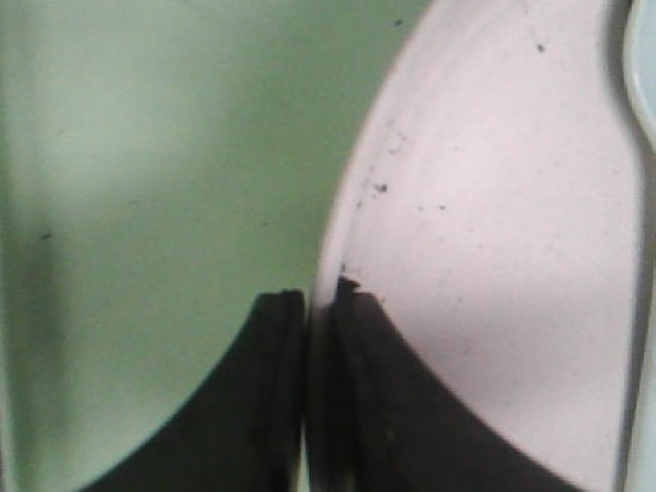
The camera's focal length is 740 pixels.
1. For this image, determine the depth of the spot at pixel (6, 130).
19.5 cm, roughly.
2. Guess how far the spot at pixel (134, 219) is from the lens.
Its depth is about 21.0 cm.
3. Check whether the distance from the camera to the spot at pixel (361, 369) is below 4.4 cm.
No
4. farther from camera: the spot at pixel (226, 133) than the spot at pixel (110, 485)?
Yes
